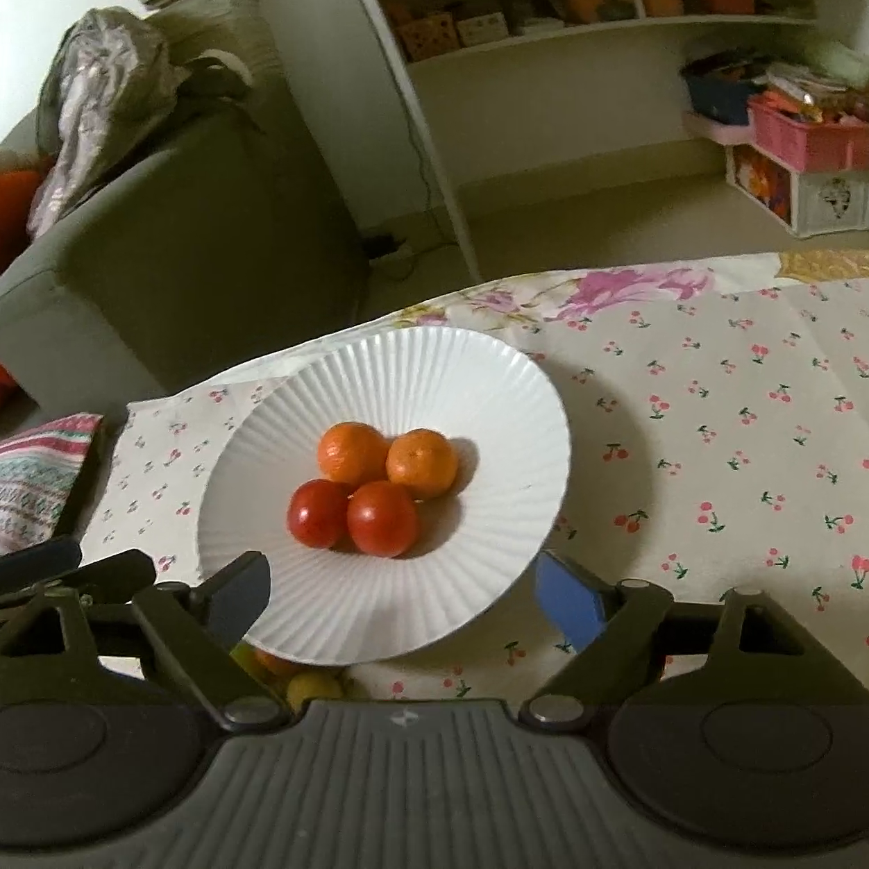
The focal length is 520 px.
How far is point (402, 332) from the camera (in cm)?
32.9
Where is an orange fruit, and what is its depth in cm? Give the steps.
Position in the image: (420, 457)
Opposite edges: (393, 442), (452, 482)
Size in pixels = √((452 - 393)² + (482 - 442)²) = 71 px
True size ≈ 3.8 cm
Depth = focal length × true size / size in pixels = 520 × 3.8 / 71 = 27.8 cm
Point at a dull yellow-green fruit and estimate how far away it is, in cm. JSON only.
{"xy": [308, 685], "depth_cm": 22.3}
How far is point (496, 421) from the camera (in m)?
0.278
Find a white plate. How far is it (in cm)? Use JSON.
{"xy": [339, 607], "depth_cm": 23.9}
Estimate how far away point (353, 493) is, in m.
0.276
